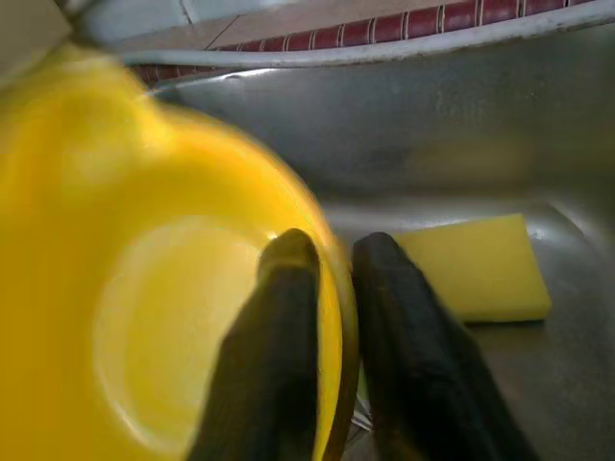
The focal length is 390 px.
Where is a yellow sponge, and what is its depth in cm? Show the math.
Location: (481, 269)
Edges: (465, 222), (482, 322)
Size in pixels = sqrt((482 - 465)^2 + (322 - 222)^2) = 101 px
Physical size ≈ 6.7 cm
Distance = focal length * physical size / size in pixels = 390 * 6.7 / 101 = 25.9 cm
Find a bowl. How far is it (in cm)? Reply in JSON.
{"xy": [145, 287], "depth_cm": 14.4}
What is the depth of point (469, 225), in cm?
26.1
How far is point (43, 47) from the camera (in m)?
0.344
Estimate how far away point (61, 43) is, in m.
0.359
